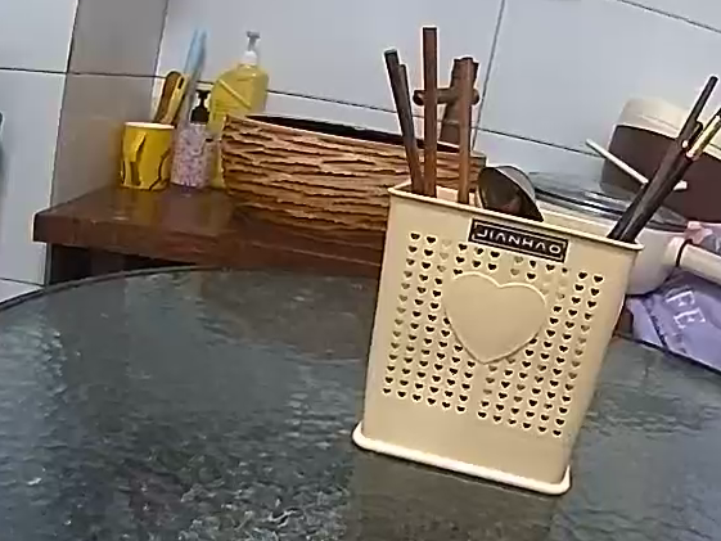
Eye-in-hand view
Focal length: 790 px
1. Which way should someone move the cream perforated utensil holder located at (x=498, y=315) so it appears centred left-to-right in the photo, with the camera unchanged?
Left
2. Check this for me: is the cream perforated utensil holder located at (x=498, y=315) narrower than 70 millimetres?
No
